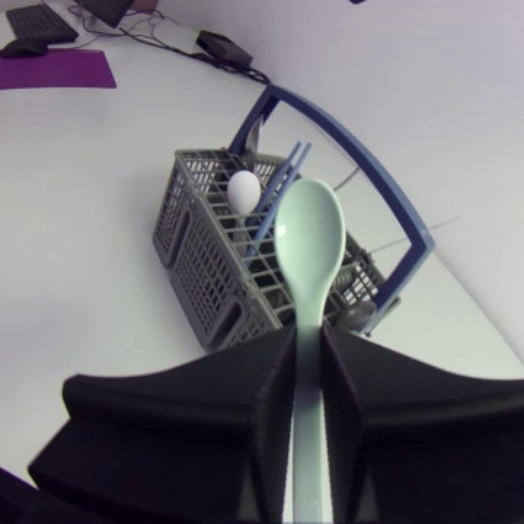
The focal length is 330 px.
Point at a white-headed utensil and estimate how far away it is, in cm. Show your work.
Location: (242, 189)
Edges: (243, 171), (243, 251)
Size in the image = 251 - 171 = 80 px
Actual size ≈ 6.3 cm
Depth = focal length × actual size / size in the image = 330 × 6.3 / 80 = 26.0 cm
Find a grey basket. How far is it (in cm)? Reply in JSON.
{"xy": [217, 262], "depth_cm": 26.2}
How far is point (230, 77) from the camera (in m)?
0.892
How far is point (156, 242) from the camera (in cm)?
34.5
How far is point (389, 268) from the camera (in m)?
0.590
